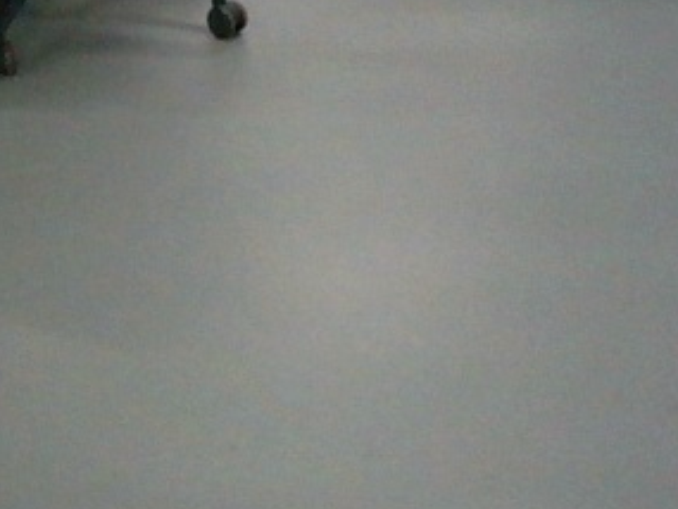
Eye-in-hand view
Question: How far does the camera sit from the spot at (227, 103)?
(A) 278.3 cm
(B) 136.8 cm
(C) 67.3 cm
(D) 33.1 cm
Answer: (B)

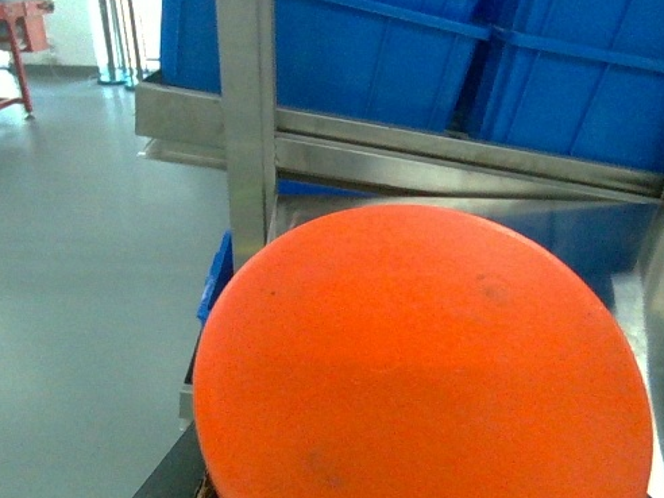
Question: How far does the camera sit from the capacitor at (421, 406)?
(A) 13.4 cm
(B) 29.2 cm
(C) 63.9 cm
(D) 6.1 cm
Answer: (D)

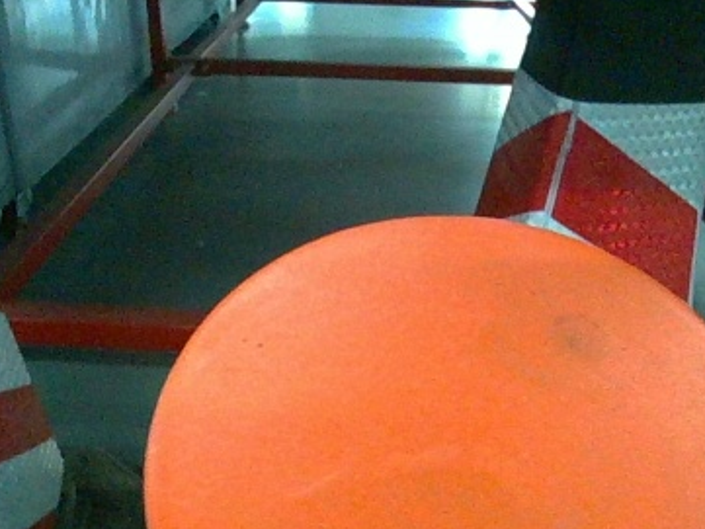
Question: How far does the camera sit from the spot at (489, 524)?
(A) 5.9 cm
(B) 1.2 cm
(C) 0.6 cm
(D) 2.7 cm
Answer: (A)

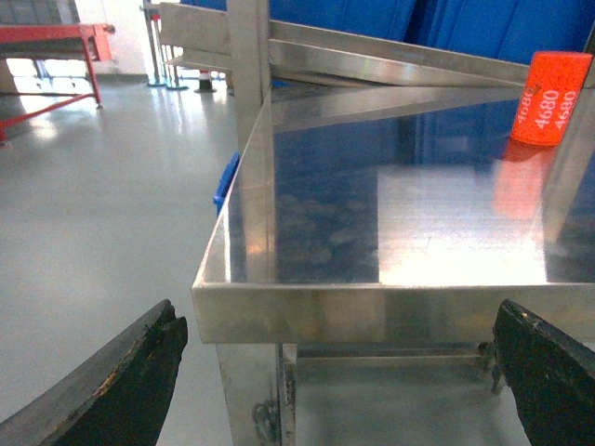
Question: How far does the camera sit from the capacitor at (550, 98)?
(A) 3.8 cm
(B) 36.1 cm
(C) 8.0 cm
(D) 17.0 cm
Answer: (B)

